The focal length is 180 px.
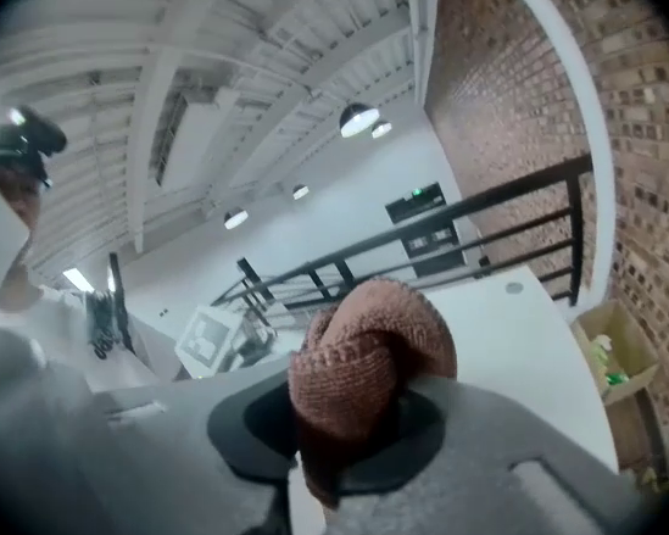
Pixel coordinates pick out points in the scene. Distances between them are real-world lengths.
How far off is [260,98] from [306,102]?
0.707 metres

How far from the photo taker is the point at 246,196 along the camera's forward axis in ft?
16.171

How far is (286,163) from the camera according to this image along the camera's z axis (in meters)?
4.410

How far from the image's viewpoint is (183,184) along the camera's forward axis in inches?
80.39

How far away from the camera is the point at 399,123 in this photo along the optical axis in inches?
160.52

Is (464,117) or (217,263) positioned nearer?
(464,117)

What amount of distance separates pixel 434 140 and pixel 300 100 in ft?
13.132

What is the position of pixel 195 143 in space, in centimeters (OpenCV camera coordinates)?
(-151.4, -135.1, 148.8)

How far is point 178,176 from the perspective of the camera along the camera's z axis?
1.796 metres

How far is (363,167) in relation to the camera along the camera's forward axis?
16.655ft

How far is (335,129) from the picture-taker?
3594 mm

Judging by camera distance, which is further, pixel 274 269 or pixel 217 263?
pixel 274 269

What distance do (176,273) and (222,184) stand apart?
7.053 ft

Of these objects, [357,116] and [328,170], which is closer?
[357,116]

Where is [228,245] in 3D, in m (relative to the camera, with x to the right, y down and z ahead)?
(-2.724, -0.556, 4.338)

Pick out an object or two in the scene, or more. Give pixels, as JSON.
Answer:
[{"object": "cloth", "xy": [367, 358]}]

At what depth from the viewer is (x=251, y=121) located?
7.220 ft

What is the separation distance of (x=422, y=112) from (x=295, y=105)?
377.1 cm
